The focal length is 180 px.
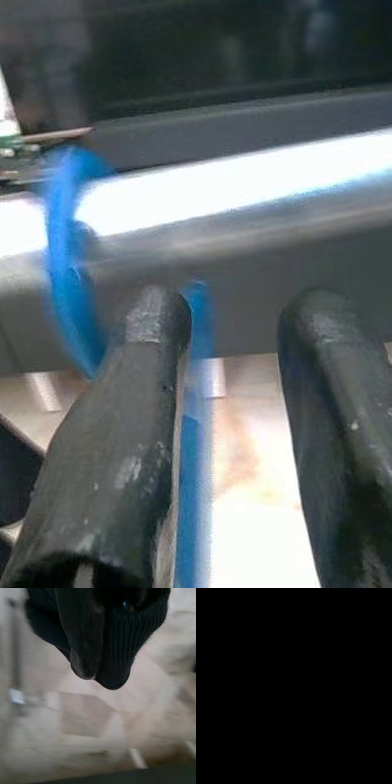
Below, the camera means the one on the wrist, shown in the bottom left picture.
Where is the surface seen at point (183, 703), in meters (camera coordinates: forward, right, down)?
(0.988, 0.470, 0.096)

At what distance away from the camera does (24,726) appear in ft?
2.64

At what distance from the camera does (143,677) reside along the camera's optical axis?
33.37 inches

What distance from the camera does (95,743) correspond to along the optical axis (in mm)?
962

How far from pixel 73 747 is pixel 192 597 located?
88.3 centimetres

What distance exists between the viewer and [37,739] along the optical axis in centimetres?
85.0

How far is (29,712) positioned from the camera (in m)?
0.79

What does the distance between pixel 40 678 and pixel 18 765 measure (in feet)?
1.59

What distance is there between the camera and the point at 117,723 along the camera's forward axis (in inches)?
36.79

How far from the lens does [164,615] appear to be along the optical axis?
0.08m

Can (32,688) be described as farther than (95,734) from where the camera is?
No

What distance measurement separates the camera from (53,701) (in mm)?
792

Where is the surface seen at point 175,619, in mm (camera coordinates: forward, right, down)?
(769, 330, -283)

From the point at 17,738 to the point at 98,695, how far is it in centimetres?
42.3

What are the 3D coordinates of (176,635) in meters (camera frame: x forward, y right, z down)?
(0.799, 0.347, -0.226)

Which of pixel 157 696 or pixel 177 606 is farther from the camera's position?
pixel 157 696

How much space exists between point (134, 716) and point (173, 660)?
34.0 cm

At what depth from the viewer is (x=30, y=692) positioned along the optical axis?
75.1 cm

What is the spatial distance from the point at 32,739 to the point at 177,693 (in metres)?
0.77

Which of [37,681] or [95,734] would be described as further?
[95,734]

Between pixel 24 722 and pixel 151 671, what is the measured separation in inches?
24.80
